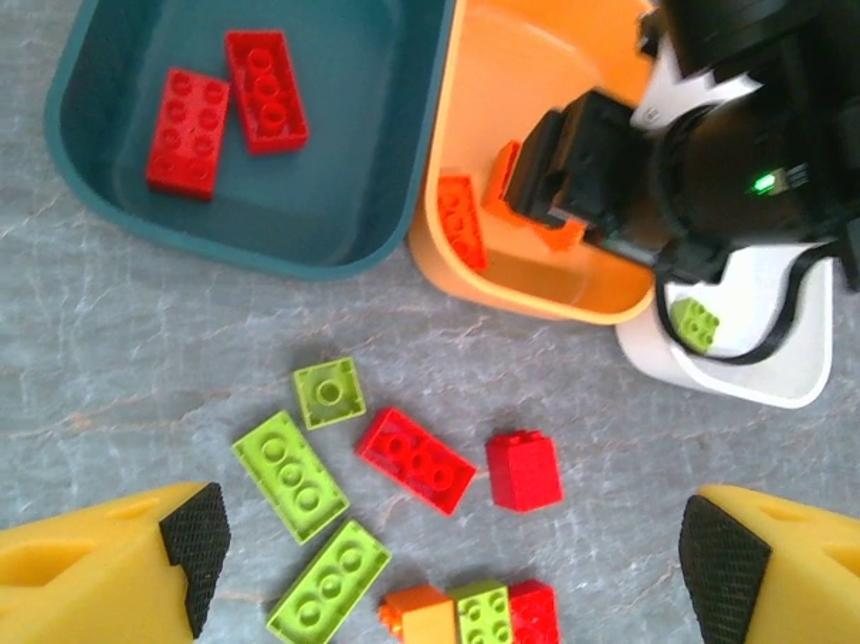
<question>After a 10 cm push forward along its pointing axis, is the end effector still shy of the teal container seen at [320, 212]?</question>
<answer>yes</answer>
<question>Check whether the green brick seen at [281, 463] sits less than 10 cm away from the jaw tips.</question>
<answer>no</answer>
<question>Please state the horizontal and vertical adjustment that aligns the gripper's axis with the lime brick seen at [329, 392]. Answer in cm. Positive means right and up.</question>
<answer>(-6.8, -10.3)</answer>
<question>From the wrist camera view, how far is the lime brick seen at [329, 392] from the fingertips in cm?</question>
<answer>22.0</answer>
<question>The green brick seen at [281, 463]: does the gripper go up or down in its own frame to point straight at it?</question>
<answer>down</answer>
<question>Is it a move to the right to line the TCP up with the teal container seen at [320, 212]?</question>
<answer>no</answer>
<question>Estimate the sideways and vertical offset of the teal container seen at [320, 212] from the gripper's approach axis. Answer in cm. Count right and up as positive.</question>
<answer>(-8.1, -2.3)</answer>
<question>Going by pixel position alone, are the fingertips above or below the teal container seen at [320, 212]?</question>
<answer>below</answer>
